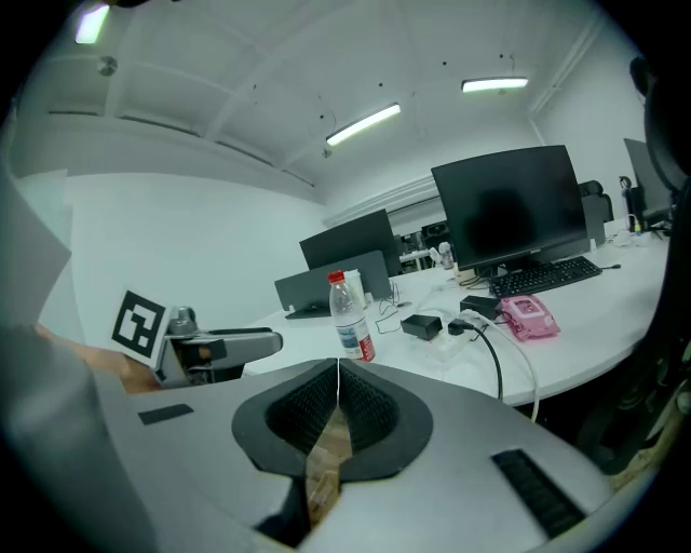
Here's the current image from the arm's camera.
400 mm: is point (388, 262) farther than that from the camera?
yes
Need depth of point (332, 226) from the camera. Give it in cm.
367.9 cm
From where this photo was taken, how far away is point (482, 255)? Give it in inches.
17.7 in
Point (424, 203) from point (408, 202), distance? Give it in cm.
45.5 cm
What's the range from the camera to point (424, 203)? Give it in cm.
326.3 cm
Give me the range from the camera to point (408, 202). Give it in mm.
3168 mm
